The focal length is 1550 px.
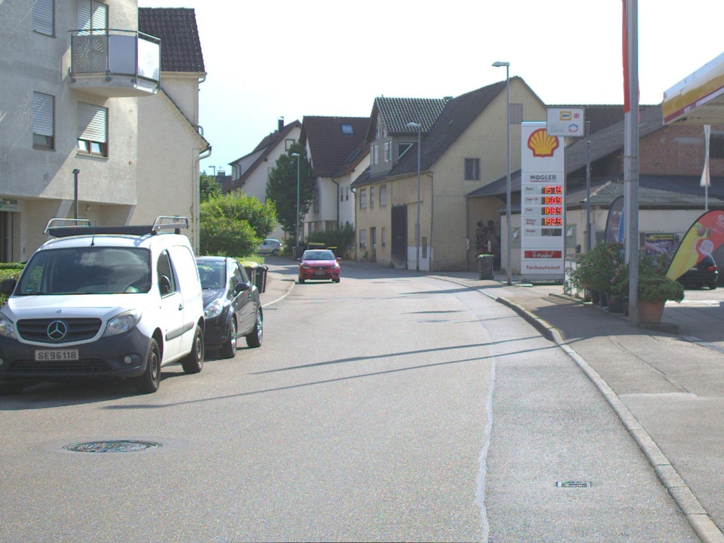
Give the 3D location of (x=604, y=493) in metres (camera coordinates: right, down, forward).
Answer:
(1.57, 1.42, 10.02)

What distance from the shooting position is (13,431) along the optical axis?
13.5 m

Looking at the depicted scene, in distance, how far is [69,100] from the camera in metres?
38.8

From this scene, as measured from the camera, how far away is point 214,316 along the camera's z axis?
1970 centimetres

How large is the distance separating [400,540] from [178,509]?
63.2 inches

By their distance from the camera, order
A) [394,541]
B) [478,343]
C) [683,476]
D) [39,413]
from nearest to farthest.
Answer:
[394,541]
[683,476]
[39,413]
[478,343]

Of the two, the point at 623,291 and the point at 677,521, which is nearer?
the point at 677,521

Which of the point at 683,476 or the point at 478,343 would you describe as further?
the point at 478,343

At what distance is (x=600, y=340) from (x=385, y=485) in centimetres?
1500

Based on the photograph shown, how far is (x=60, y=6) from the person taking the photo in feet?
126

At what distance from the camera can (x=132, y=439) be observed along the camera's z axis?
42.1 ft

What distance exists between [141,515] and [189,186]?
152 ft

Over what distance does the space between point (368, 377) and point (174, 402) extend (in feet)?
12.0

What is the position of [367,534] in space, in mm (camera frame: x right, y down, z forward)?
(28, 1416, 8420)

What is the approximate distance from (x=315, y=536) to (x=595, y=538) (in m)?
1.50

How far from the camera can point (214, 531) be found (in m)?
8.45

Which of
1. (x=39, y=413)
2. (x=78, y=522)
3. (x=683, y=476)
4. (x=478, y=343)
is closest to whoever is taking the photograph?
(x=78, y=522)

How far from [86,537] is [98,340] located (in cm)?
821

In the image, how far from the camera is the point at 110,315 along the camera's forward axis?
16.4 metres

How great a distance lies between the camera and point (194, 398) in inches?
651

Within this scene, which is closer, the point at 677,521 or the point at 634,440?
the point at 677,521

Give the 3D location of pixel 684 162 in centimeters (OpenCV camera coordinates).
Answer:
(1585, -530, 7627)

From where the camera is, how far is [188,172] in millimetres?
54937
